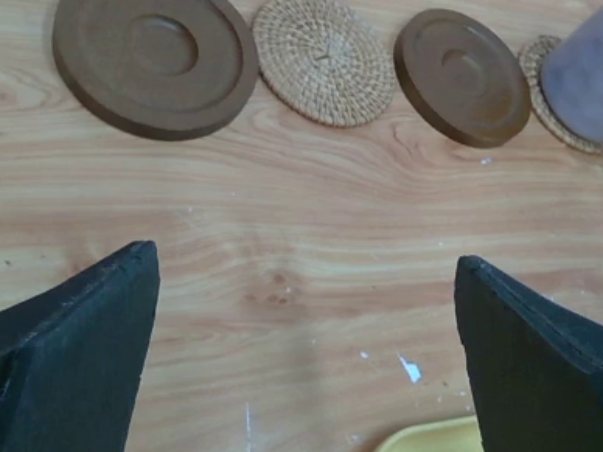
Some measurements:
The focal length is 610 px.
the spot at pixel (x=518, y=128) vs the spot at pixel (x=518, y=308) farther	spot at pixel (x=518, y=128)
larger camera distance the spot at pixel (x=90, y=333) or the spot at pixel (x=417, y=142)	spot at pixel (x=417, y=142)
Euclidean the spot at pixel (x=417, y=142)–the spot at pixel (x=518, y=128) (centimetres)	8.4
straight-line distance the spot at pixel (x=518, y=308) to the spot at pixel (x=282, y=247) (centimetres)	21.6
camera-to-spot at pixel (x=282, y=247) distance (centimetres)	31.7
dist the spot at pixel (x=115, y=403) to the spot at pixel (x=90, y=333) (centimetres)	2.3
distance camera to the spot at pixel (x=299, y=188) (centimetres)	33.5
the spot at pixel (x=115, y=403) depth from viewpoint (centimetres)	12.2
